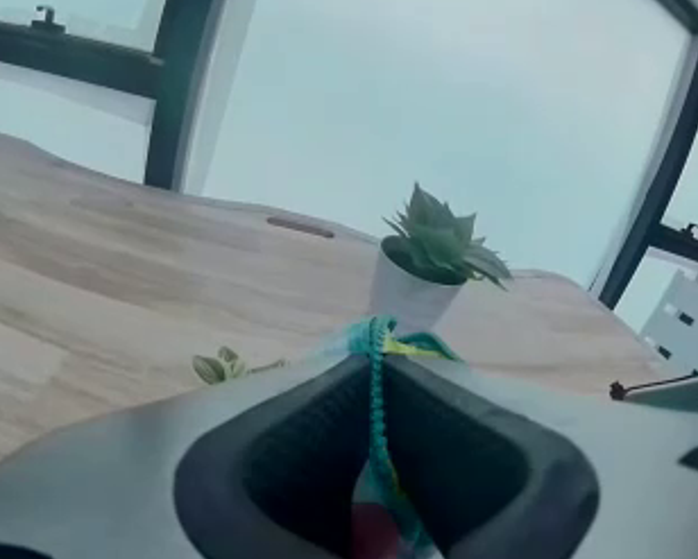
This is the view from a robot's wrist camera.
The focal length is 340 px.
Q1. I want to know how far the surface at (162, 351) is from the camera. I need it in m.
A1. roughly 0.291 m

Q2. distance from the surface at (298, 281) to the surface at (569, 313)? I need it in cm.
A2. roughly 52.0 cm

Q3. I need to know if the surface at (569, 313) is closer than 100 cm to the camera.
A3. yep

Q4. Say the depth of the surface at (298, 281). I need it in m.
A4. roughly 0.454 m

